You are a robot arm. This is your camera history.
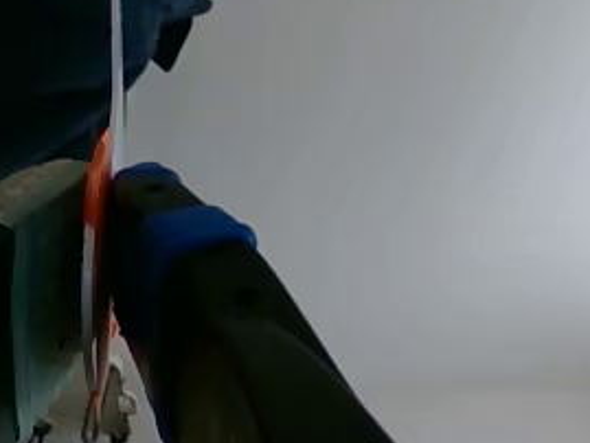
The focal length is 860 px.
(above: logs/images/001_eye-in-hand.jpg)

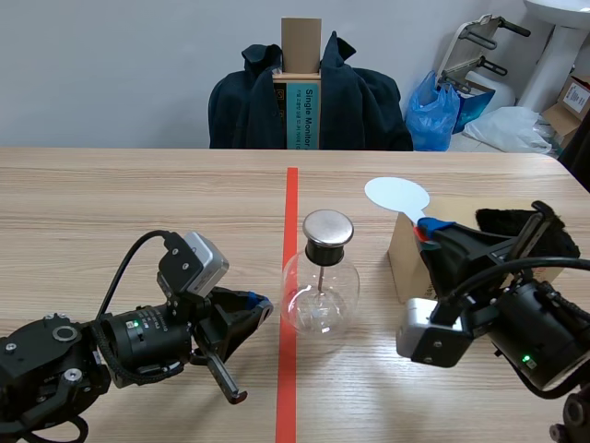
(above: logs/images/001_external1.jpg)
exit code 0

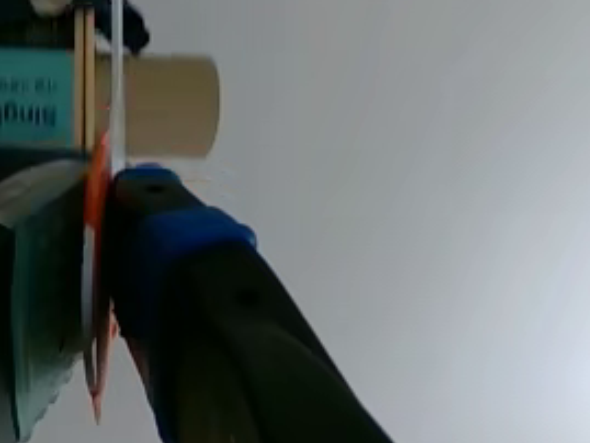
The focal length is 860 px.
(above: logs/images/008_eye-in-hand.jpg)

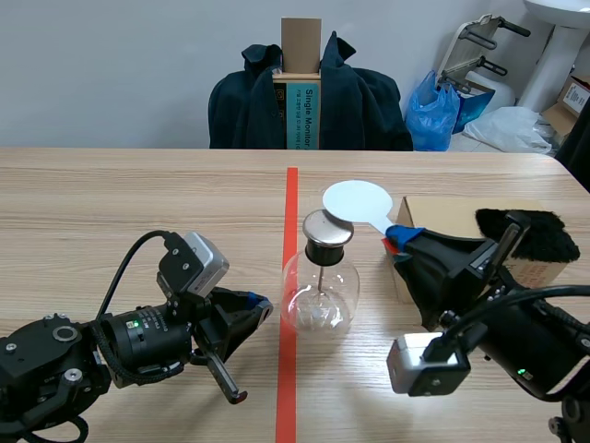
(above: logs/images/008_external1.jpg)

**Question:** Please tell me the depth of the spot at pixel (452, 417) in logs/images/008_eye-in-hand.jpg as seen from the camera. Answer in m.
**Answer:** Roughly 1.76 m.

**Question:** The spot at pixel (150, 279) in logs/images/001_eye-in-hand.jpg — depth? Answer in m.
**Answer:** Roughly 0.10 m.

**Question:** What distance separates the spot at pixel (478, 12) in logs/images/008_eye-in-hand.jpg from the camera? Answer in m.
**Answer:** Roughly 1.07 m.

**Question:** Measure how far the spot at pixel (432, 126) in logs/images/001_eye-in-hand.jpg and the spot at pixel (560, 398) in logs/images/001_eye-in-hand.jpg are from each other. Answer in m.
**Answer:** Roughly 1.36 m.

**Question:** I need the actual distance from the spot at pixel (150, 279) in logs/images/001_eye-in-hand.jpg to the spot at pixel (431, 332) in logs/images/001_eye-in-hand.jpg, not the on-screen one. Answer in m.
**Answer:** Roughly 2.16 m.

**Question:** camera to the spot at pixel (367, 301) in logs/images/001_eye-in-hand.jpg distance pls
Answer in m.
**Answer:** Roughly 2.07 m.

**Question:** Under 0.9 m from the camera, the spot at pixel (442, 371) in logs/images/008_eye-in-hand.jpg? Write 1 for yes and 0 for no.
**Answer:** 0

